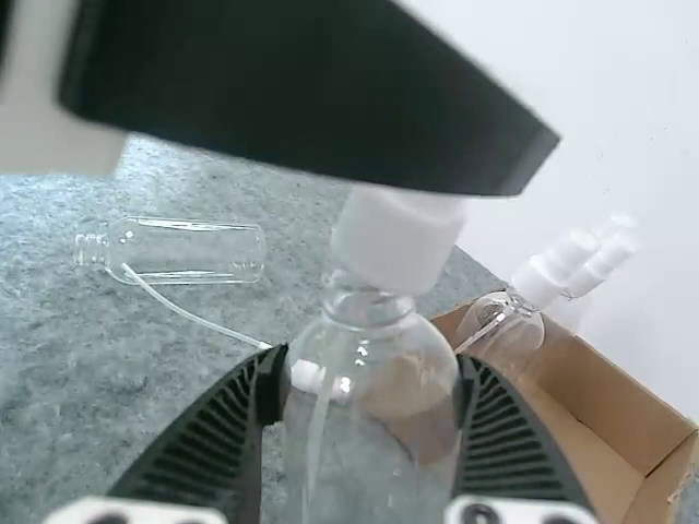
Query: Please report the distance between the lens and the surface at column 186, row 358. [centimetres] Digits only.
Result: 28
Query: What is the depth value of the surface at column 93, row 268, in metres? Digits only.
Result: 0.31
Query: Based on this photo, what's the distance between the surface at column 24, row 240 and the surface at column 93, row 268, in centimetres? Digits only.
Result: 5
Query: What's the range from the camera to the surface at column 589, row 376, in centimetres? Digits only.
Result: 36
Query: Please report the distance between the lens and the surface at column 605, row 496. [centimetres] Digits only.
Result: 32
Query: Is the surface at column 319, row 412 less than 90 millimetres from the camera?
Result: No.
